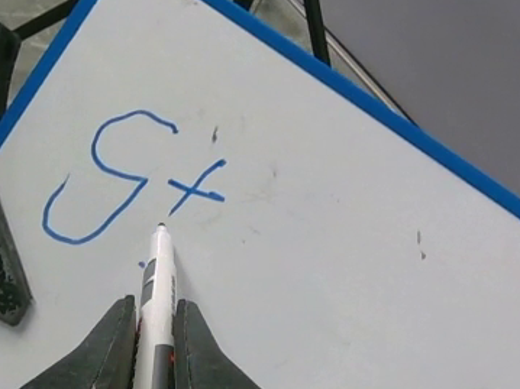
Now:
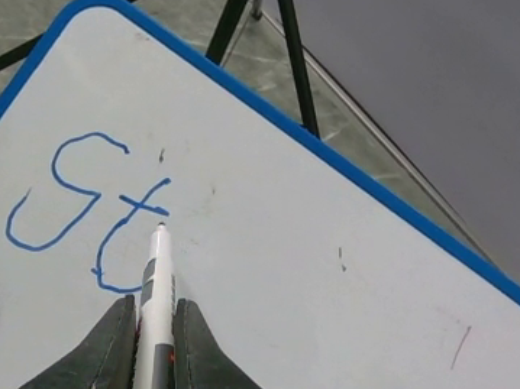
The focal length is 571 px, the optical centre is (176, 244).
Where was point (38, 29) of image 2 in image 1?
[47, 4]
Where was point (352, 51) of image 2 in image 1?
[373, 27]
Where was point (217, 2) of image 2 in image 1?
out of view
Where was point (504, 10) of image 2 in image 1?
out of view
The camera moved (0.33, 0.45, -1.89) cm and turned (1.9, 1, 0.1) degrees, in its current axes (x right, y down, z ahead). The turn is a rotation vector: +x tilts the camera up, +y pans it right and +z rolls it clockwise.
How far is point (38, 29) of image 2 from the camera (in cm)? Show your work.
In image 1: (47, 4)
Lens distortion: small
Without the rotation = (47, 4) rotated by (-1.9, -1, -0.1) degrees = (38, 25)
Shift in y = 25 - 29 = -4 px, too small to triangulate
Depth ≈ 66.2 cm
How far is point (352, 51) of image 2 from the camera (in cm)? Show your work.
In image 1: (373, 27)
Lens distortion: small
Without the rotation = (373, 27) rotated by (-1.9, -1, -0.1) degrees = (359, 49)
Shift in x = 359 - 352 = 7 px, too small to triangulate
Depth ≈ 74.9 cm
